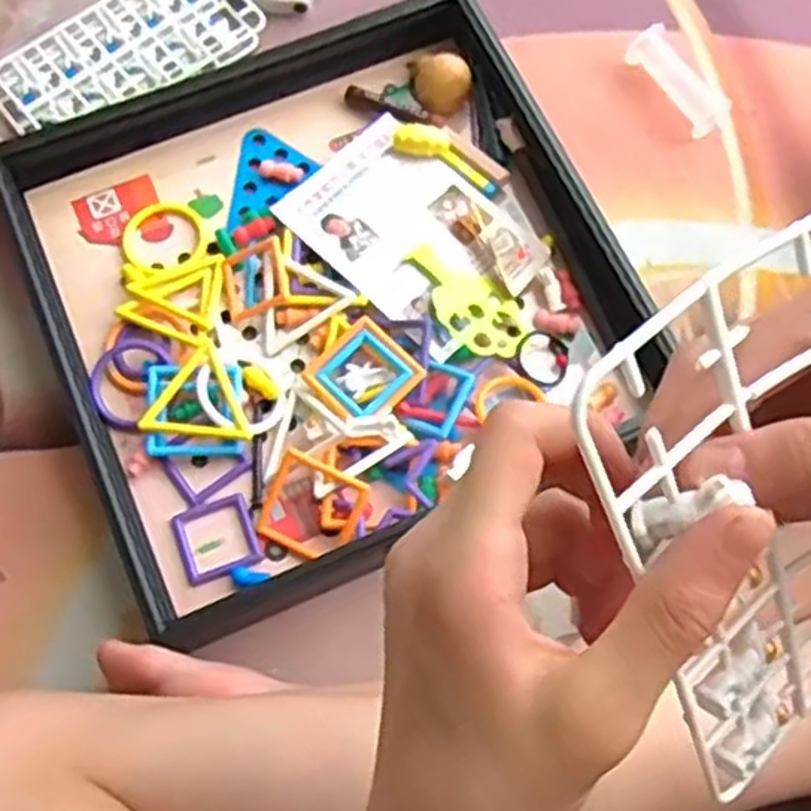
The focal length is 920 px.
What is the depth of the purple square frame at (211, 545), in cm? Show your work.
Opposite edges: (178, 552), (253, 529)
Physical span: about 4.1 cm
Apparent span = sqrt((253 - 178)^2 + (552 - 529)^2) = 78 px
Distance from the camera = focal length * physical span / apparent span = 920 * 4.1 / 78 = 48.4 cm
